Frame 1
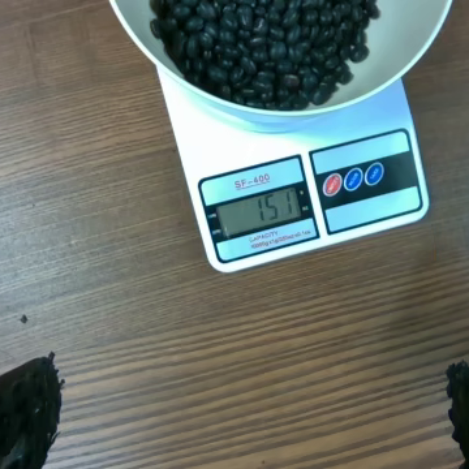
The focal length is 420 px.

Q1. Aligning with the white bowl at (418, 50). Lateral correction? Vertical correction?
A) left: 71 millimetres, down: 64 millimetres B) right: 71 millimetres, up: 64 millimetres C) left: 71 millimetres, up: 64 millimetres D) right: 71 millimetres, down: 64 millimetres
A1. B) right: 71 millimetres, up: 64 millimetres

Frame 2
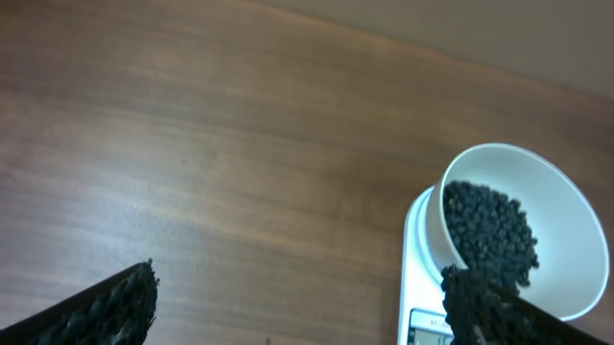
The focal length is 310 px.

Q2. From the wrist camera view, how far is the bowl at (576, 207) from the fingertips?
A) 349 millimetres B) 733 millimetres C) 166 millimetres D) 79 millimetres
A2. A) 349 millimetres

